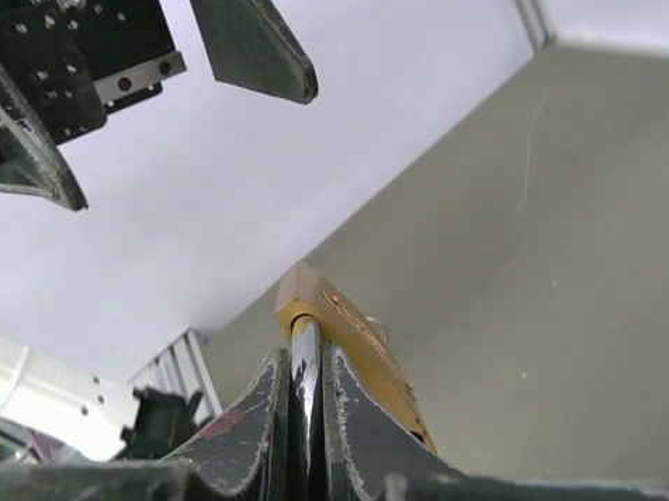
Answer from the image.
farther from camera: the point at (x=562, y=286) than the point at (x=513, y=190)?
no

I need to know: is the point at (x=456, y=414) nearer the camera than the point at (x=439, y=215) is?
yes

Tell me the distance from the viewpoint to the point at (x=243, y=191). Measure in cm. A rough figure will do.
81 cm or so.

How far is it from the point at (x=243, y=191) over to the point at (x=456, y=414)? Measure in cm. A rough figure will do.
Roughly 46 cm.

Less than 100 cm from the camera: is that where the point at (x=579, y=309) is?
yes

